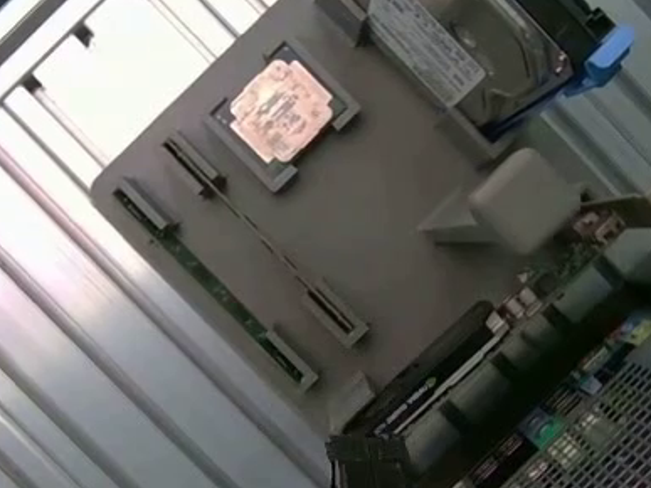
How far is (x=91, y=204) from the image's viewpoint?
0.368m

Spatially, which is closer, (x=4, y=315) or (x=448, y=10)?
(x=448, y=10)

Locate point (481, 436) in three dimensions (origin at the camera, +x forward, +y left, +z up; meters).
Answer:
(0.359, -0.086, -0.106)

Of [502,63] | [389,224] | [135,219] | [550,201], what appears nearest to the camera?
[550,201]

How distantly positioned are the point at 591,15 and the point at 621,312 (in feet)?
0.621

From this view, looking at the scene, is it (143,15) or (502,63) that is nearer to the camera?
(502,63)

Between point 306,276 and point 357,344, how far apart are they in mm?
46

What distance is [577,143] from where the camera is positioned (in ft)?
1.218

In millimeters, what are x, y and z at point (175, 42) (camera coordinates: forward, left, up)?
(369, 83, 111)

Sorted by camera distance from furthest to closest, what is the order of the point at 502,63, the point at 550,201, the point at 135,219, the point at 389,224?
the point at 389,224 → the point at 135,219 → the point at 502,63 → the point at 550,201

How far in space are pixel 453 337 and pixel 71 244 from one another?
21.4 centimetres

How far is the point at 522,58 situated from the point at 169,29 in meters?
0.214

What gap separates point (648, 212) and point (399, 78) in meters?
0.156

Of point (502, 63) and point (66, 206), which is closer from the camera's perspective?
point (502, 63)

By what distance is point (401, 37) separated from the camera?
1.030 ft

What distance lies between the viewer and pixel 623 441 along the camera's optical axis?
0.879 ft

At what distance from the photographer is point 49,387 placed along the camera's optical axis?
369mm

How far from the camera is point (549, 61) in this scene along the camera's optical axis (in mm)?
226

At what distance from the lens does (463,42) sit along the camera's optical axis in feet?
0.854

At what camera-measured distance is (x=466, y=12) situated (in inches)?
9.38

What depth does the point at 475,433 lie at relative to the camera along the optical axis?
0.362 metres

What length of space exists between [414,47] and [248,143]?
99mm

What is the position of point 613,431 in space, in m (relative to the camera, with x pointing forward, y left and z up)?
(0.281, -0.124, -0.081)
